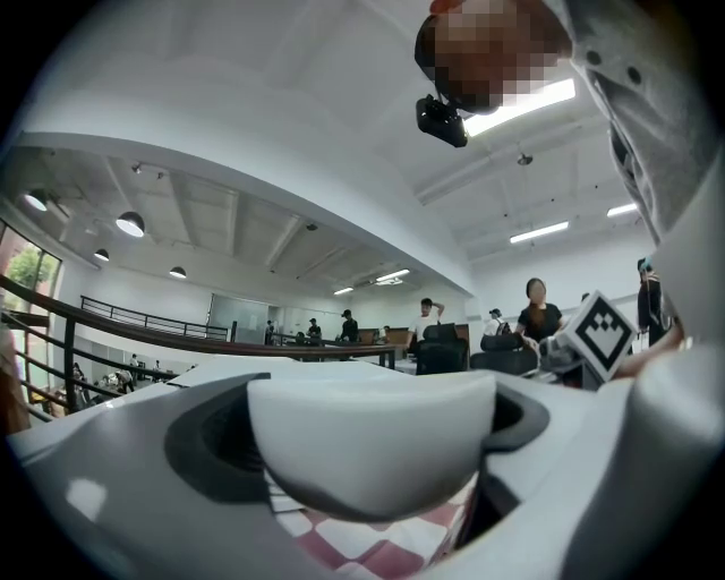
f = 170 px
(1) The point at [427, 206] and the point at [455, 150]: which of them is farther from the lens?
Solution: point at [427, 206]
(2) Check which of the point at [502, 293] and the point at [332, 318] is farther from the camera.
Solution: point at [332, 318]
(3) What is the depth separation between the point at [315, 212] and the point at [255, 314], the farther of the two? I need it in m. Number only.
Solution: 3.7
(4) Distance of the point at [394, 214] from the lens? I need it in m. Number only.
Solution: 2.1
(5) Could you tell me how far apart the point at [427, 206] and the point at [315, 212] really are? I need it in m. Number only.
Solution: 2.4
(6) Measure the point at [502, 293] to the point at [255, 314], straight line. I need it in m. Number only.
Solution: 7.4
